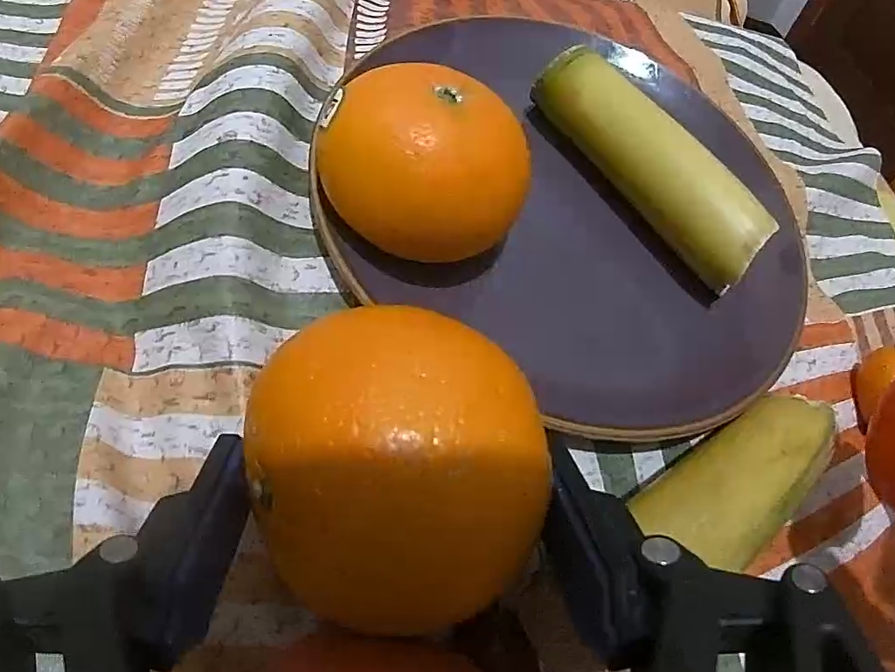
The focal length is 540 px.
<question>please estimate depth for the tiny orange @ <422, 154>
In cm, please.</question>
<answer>13.4 cm</answer>
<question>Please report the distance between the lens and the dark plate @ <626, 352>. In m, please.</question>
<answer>0.158 m</answer>
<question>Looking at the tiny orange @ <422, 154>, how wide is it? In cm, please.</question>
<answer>5.8 cm</answer>
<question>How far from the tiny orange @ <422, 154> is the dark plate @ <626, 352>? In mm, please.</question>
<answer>88 mm</answer>
